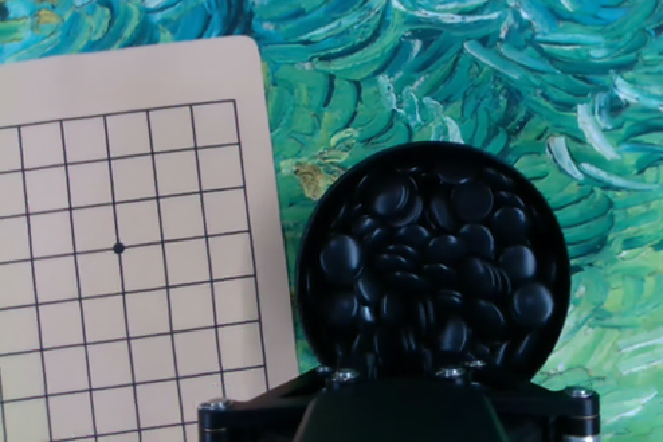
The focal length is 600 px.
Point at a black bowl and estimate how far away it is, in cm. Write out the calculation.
Position in the image: (434, 272)
Edge pixels: (300, 253), (568, 263)
Size in the image = √((568 − 300)² + (263 − 253)²) = 268 px
Real size ≈ 11.7 cm
Distance = focal length × real size / size in the image = 600 × 11.7 / 268 = 26.2 cm
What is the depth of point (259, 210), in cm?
32.5
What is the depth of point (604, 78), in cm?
33.4
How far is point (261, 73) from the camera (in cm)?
32.8
